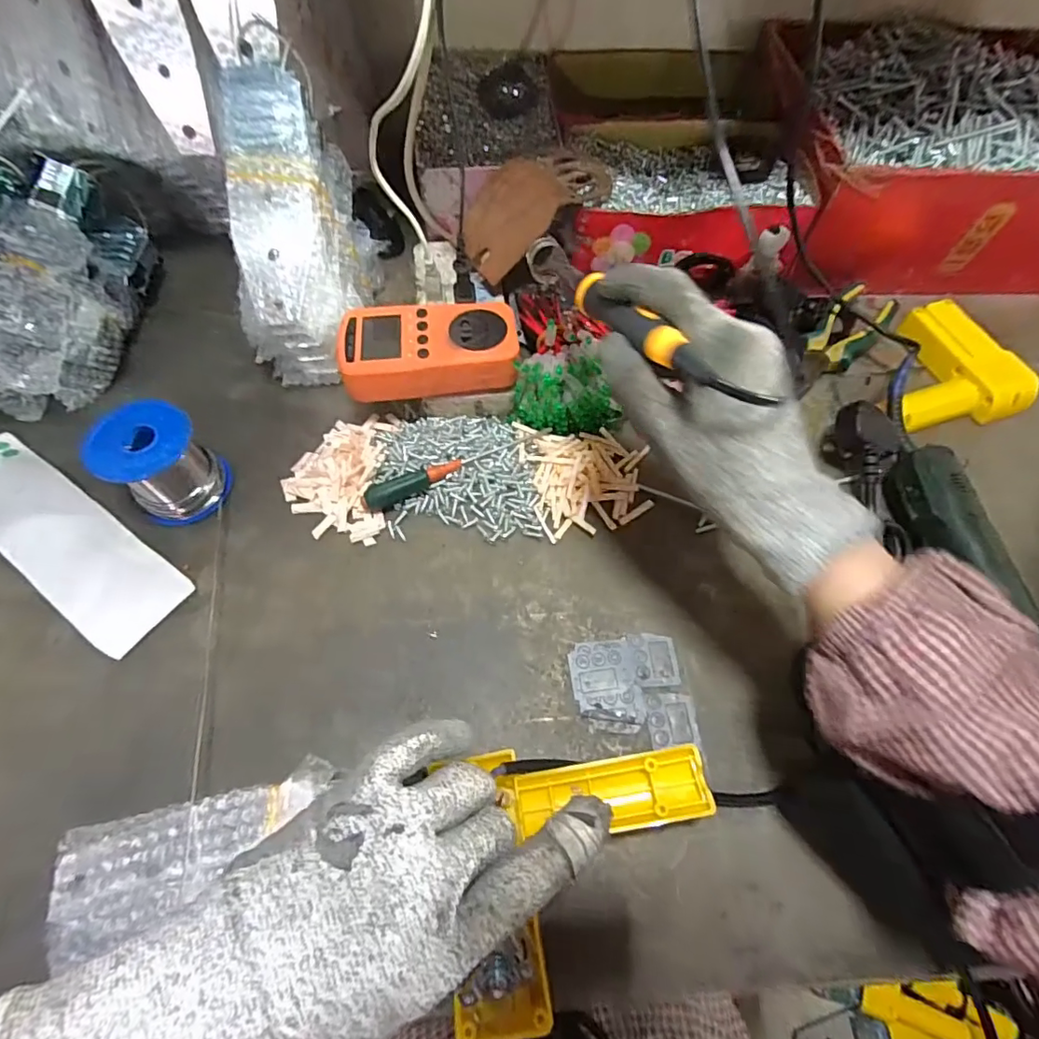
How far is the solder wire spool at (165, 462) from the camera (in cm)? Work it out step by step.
Endpoints: (101, 418), (222, 506)
Physical size ~ 10.4 cm
Size in pixels = sqrt((222 - 101)**2 + (506 - 418)**2) = 150 px
Focal length ~ 520 px
Depth = focal length * physical size / size in pixels = 520 * 10.4 / 150 = 36.1 cm
